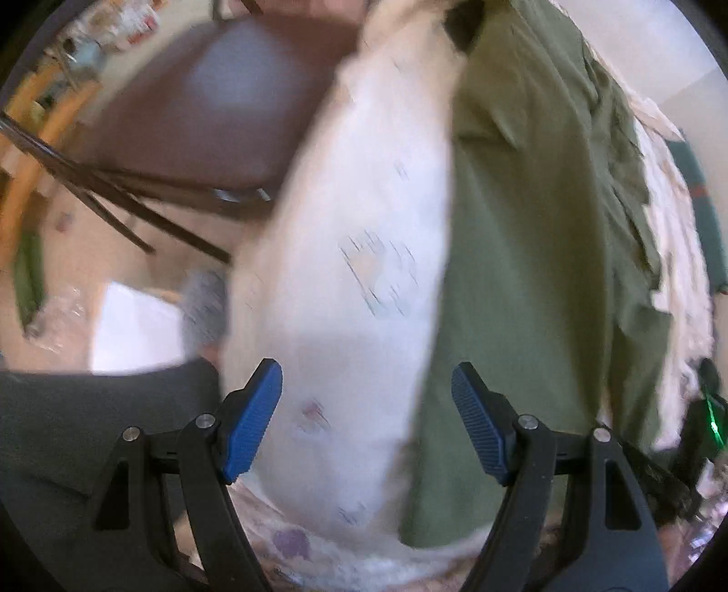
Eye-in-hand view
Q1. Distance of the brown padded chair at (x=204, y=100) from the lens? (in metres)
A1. 0.230

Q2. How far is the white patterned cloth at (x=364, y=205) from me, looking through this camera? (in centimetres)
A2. 18.1

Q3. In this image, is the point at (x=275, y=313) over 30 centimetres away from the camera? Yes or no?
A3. No.

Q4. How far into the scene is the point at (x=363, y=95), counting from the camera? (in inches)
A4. 7.8

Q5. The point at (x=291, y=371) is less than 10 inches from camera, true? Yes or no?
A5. Yes.

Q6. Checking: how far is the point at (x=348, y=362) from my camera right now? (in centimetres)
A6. 16.7

